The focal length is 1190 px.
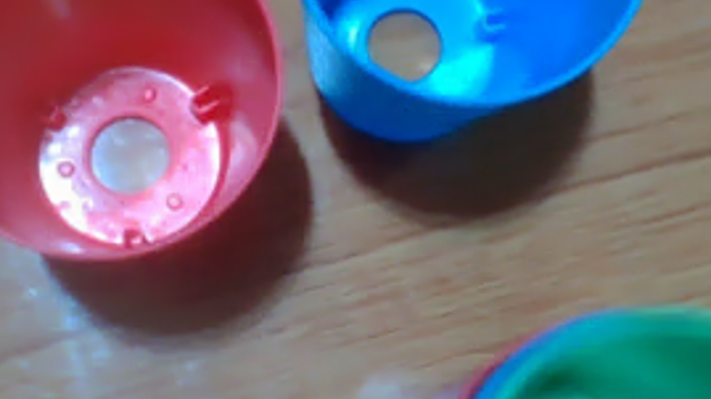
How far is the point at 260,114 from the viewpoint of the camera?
26.9cm

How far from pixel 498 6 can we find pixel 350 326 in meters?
0.099

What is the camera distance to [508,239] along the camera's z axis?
33.8cm

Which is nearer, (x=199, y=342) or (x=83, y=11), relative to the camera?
(x=83, y=11)

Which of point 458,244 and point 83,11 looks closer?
point 83,11

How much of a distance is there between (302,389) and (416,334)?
35 millimetres

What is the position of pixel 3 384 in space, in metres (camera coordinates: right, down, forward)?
(-0.095, 0.050, 0.317)

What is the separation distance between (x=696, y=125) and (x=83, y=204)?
17.5 cm

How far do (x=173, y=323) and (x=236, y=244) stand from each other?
0.092 feet

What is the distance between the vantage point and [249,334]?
0.327 metres

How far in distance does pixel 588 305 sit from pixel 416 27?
0.302 ft

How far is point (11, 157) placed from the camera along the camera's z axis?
0.985 ft

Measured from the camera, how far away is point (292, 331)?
328mm

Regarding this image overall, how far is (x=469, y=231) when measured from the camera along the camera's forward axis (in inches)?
13.29

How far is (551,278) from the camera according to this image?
33.8cm

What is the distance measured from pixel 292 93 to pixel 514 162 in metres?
0.066

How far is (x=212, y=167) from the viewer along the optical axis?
33.1 centimetres

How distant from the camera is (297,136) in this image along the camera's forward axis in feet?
1.102

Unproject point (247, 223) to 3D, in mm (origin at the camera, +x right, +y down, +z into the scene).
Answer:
(-30, 7, 331)

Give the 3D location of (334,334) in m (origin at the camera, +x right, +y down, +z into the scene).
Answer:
(-0.006, 0.037, 0.329)
